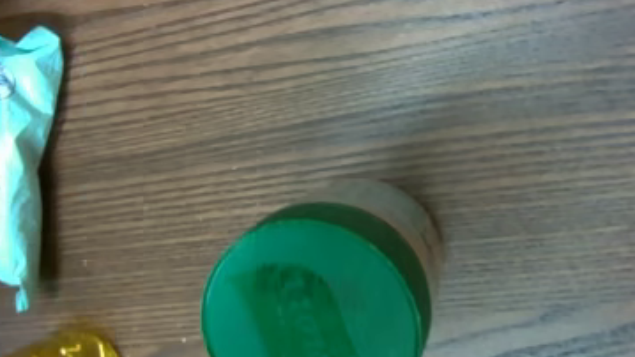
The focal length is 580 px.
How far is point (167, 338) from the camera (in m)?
0.270
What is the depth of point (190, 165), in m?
0.248
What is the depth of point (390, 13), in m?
0.218
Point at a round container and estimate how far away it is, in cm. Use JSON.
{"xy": [321, 290], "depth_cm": 15.8}
